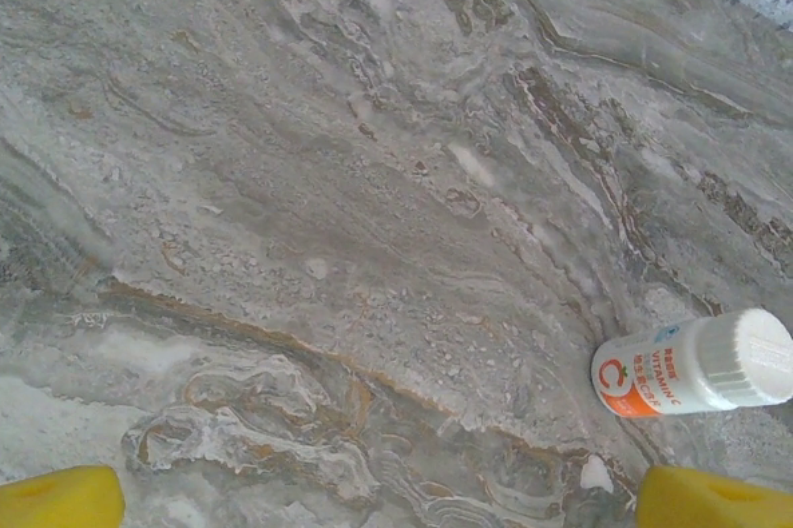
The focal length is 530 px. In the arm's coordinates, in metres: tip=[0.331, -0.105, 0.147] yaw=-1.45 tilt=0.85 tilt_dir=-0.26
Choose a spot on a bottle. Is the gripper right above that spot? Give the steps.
Bottle: at (717, 364)
Spot straight below the gripper: (251, 485)
Error right in the image ≈ 0.180 m
Error up in the image ≈ 0.048 m
Image right, in the arm's axes = (cos(yaw), sin(yaw)) = (cos(-1.45), sin(-1.45)) = (0.121, -0.993)
Image up, in the arm's axes = (-sin(yaw), cos(yaw)) = (0.993, 0.121)
Move = error right × image right + error up × image up = 0.180 × (0.121, -0.993) + 0.048 × (0.993, 0.121) = (0.069, -0.173) m
Target = tip + move = (0.331, -0.105) + (0.069, -0.173) = (0.400, -0.278) m
Length of the move = √(0.069² + (-0.173)²) = 0.186 m
Lined up (within 0.02 m)? 0.186 ≥ 0.02, so no
